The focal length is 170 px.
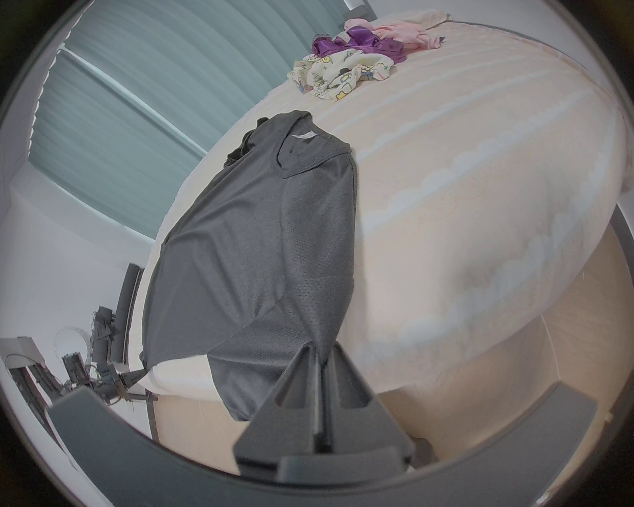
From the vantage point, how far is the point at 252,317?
0.449 ft

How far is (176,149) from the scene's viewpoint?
1163 mm

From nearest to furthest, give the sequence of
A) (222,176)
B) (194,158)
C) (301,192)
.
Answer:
(301,192)
(222,176)
(194,158)

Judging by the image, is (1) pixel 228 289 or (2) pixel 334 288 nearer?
(2) pixel 334 288

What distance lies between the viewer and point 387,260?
3.99 inches

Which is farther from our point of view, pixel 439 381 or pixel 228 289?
pixel 228 289

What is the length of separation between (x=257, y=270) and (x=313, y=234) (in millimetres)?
68

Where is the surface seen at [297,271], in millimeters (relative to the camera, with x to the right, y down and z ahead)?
(-13, 12, 112)

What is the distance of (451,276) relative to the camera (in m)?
0.079

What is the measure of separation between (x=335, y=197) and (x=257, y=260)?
0.300 feet

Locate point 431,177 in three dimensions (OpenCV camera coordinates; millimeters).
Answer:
(82, -55, 103)

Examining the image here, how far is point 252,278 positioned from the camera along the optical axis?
153 mm

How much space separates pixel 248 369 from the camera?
0.398 feet

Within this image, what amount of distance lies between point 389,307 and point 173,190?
2242mm

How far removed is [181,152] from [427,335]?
202.1 cm

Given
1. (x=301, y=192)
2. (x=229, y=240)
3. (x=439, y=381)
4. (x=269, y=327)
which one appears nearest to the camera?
(x=439, y=381)

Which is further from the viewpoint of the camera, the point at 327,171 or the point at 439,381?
the point at 327,171

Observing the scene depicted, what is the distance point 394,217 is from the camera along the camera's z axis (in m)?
0.109

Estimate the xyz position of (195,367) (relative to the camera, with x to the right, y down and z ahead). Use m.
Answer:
(-0.153, 0.144, 0.164)

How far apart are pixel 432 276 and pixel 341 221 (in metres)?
0.066

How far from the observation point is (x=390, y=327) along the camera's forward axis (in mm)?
89

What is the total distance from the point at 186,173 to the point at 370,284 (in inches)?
80.77

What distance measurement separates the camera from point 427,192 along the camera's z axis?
0.331 ft
